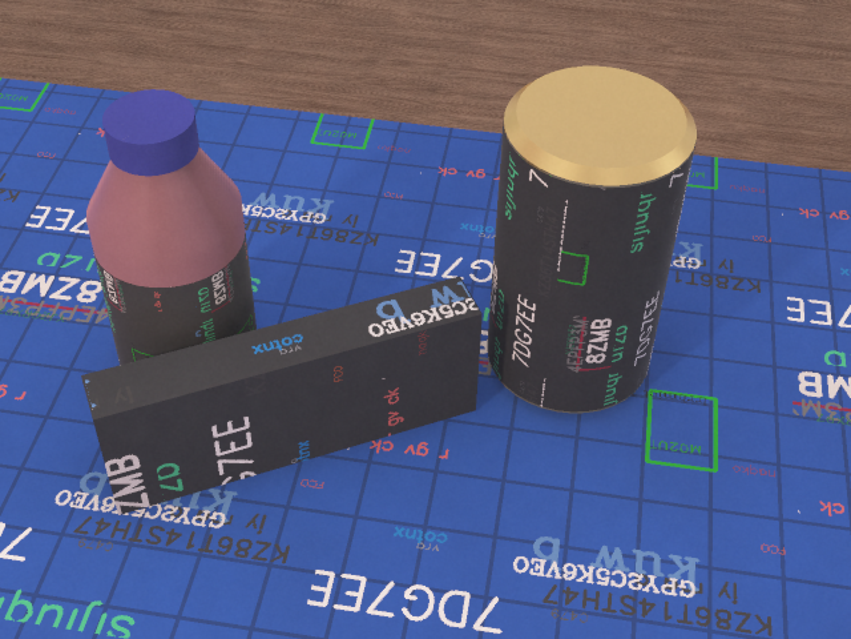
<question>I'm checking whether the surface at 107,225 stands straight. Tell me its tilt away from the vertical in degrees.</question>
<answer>29</answer>
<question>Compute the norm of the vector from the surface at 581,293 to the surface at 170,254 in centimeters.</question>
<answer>14</answer>
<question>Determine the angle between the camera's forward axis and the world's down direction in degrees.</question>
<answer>45</answer>
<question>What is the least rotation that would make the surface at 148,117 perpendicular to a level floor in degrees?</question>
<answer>90</answer>
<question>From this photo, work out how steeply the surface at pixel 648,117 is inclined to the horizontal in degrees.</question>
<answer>0</answer>
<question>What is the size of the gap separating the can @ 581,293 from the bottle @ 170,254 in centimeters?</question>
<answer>9</answer>
